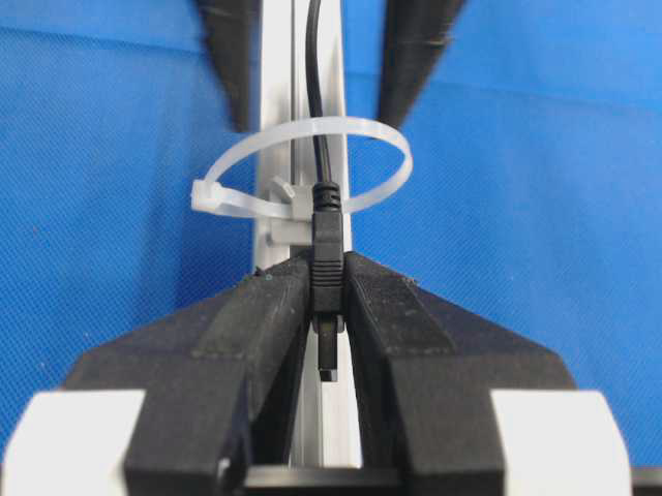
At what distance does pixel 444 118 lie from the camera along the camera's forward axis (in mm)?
262

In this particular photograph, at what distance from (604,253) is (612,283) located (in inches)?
0.48

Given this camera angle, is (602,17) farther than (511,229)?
Yes

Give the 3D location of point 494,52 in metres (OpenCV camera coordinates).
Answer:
(0.077, -0.084, 0.286)

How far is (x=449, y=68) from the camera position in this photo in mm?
277

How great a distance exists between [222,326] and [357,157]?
165mm

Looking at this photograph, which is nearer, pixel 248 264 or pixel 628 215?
pixel 248 264

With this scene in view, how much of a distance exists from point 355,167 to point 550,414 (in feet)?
0.599

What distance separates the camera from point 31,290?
0.199m

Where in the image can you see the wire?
(328, 259)

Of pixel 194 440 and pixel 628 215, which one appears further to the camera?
pixel 628 215

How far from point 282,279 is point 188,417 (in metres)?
0.055

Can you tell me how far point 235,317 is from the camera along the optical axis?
0.092 metres

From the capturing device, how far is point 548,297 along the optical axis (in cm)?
22.8

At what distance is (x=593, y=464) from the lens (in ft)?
0.199

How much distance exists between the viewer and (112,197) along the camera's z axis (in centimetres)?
22.0

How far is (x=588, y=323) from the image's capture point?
0.225 metres

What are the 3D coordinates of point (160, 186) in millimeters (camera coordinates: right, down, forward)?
(-54, -20, 225)
